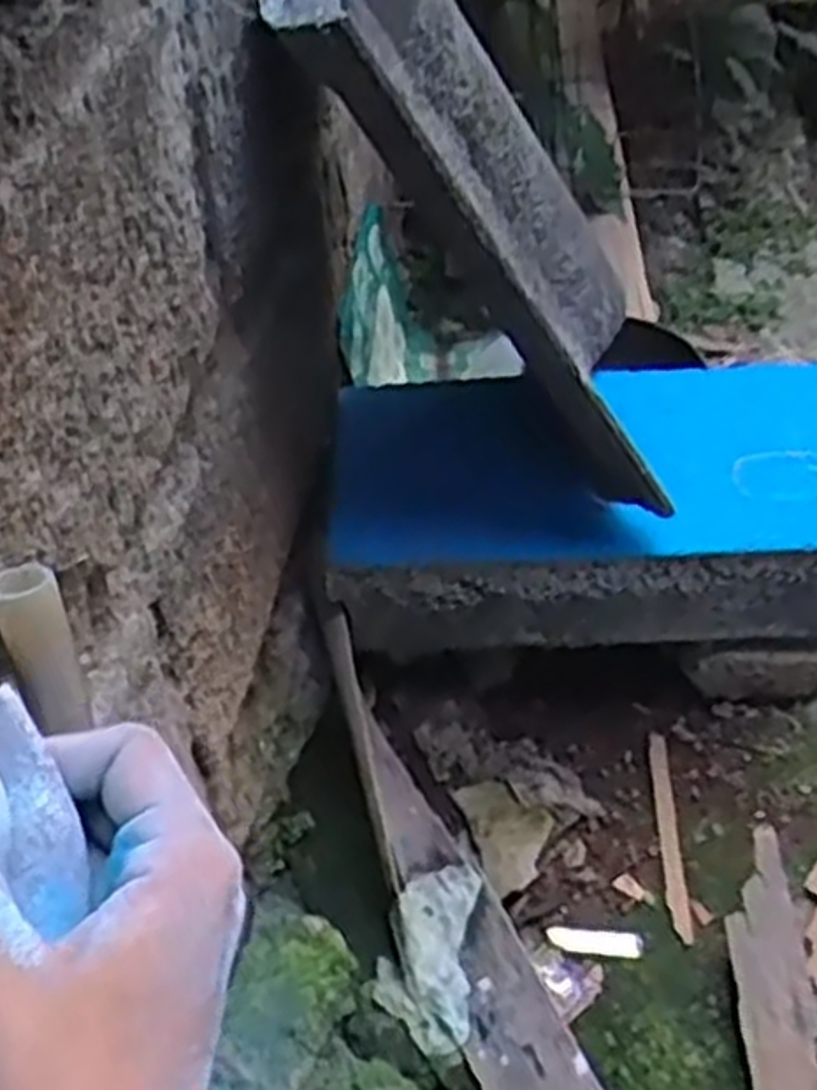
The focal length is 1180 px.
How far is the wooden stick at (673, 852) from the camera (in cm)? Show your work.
Opposite edges: (651, 732), (685, 944)
Physical size ≈ 14.2 cm
Apparent size = √((685 − 651)² + (944 − 732)²) = 215 px
Depth = focal length × physical size / apparent size = 1180 × 14.2 / 215 = 77.9 cm
